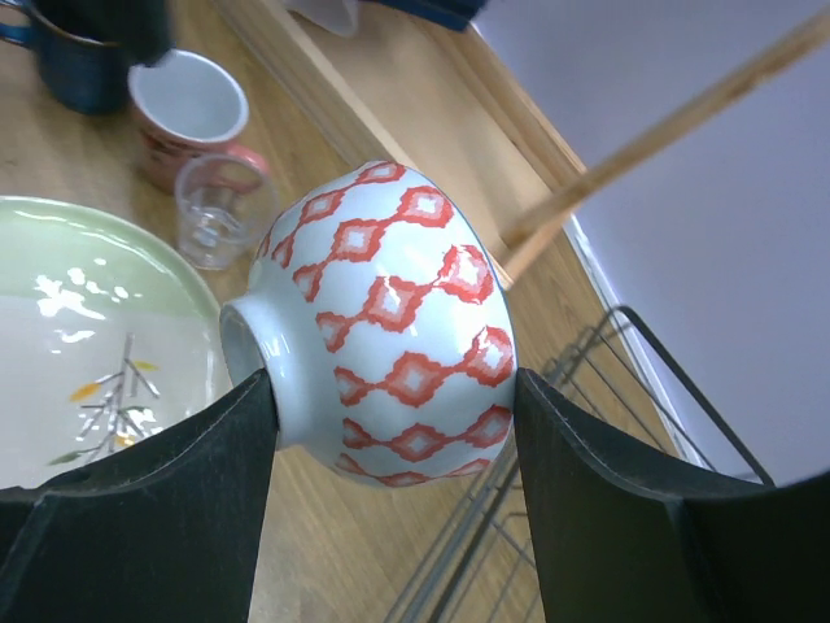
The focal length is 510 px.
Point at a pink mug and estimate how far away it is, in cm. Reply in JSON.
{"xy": [188, 103], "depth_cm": 36.1}
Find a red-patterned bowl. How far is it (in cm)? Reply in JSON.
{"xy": [372, 314], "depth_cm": 12.9}
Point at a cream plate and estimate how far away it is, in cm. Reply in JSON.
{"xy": [96, 292], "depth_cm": 29.8}
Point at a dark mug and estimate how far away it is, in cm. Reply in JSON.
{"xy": [82, 68], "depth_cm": 32.7}
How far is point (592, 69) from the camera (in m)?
0.577
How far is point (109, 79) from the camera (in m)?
0.344
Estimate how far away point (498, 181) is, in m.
0.583
